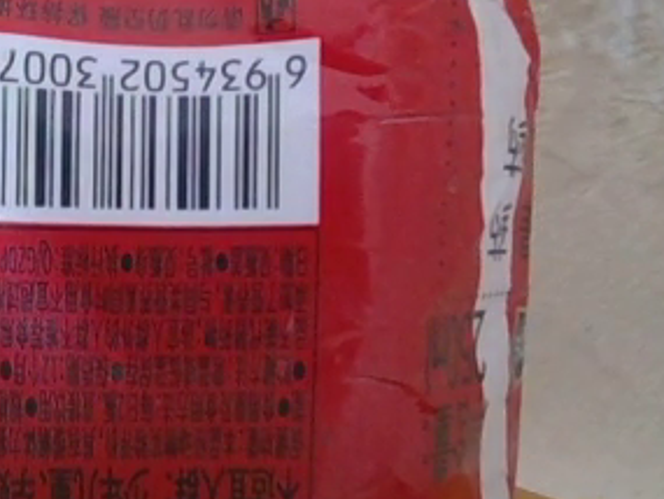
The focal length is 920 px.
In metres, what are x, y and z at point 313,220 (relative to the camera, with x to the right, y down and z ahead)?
(-0.001, -0.002, 0.063)

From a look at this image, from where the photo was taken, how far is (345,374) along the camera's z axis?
64 mm

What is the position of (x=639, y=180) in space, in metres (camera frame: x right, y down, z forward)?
(0.046, -0.011, 0.150)

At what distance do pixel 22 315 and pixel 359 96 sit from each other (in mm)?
27

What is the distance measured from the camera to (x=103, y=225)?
0.195 feet

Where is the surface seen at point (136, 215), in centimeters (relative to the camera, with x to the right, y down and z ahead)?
(-1.3, -0.2, 6.0)

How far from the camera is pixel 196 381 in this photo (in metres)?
0.062

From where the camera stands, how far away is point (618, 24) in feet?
0.487

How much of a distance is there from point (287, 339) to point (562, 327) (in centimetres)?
9.6

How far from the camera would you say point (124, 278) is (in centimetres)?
6.0

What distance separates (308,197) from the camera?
62 millimetres

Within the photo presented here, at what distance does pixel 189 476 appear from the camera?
2.42 inches

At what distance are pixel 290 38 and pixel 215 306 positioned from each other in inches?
0.73

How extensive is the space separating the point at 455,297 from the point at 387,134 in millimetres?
13

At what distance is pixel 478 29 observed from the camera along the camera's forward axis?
66mm

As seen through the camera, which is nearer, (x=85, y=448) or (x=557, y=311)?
(x=85, y=448)

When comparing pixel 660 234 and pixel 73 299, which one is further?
pixel 660 234

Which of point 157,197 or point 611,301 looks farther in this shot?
point 611,301

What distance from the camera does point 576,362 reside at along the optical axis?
0.151 meters
